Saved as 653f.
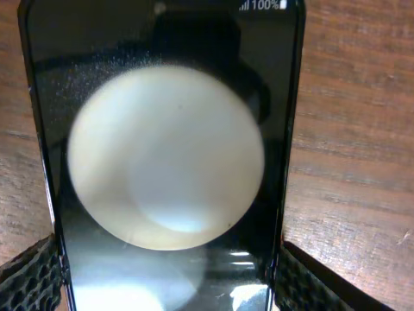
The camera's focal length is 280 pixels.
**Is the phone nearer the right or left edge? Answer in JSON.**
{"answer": "left"}

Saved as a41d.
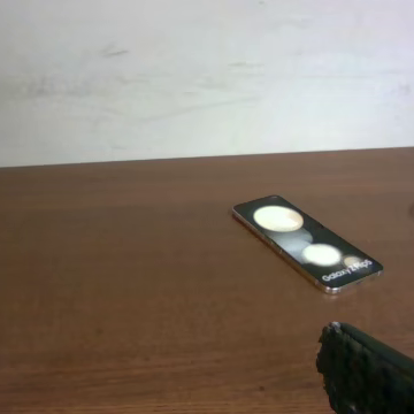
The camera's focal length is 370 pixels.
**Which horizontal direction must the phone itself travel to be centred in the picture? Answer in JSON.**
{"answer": "left"}

